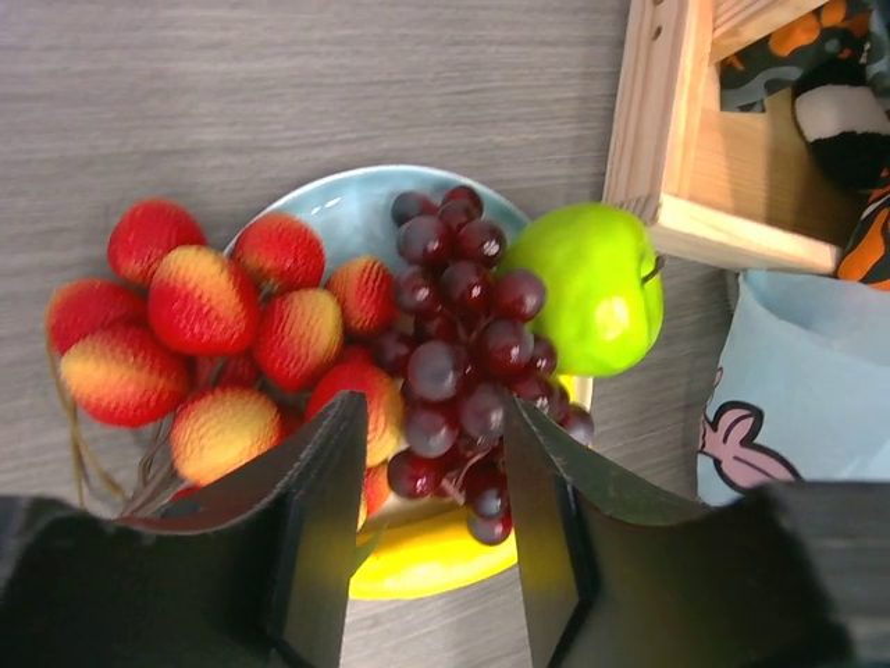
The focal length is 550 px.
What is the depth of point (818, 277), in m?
0.298
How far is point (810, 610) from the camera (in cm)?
3.1
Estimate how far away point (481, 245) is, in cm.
20.8
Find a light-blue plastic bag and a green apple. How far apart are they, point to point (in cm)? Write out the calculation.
Light-blue plastic bag: pixel (798, 407), depth ≈ 26.2 cm
Green apple: pixel (591, 253), depth ≈ 22.0 cm
Difference in the image plane ≈ 13.1 cm
Depth difference = 26.2 - 22.0 = 4.2 cm
Distance = sqrt(difference in the image plane^2 + depth difference^2) = sqrt(13.1^2 + 4.2^2) = 13.8 cm
